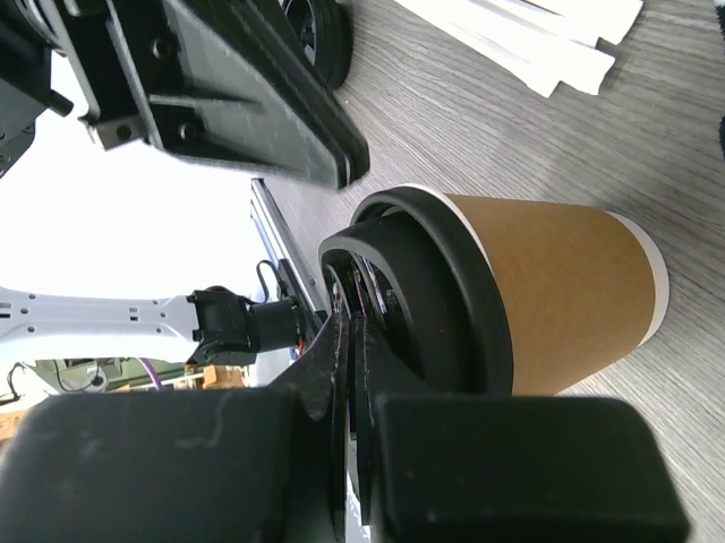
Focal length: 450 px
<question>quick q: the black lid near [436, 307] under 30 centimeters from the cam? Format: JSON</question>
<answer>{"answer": true}</answer>
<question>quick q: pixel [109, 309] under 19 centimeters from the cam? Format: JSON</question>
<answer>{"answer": false}</answer>
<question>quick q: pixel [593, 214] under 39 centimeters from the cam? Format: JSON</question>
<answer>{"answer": true}</answer>
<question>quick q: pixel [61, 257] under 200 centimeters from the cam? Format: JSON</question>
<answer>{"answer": true}</answer>
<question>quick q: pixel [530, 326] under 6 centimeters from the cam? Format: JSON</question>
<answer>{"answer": false}</answer>
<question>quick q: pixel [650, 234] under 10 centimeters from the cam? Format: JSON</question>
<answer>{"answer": false}</answer>
